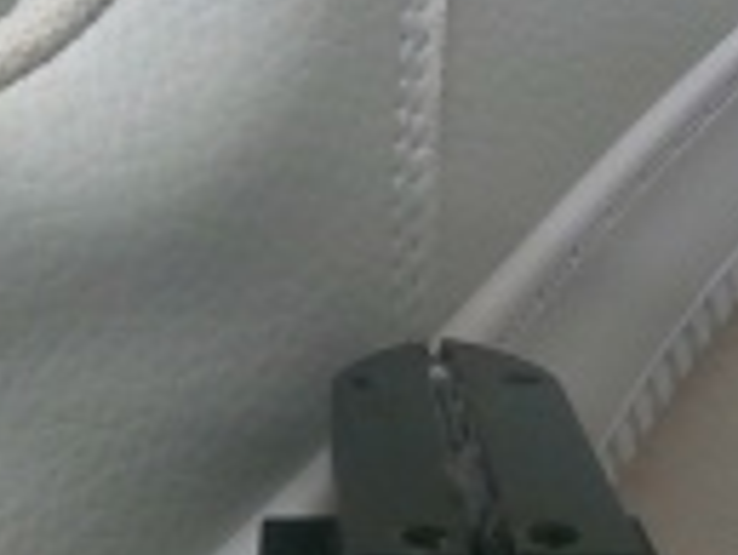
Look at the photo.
distance camera to the spot at x=197, y=197:
0.110 m.
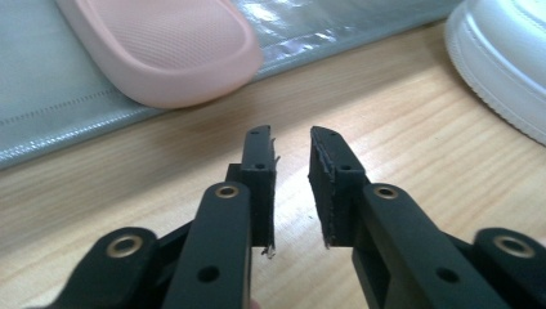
distance camera to the spot at x=21, y=157:
0.137 m.
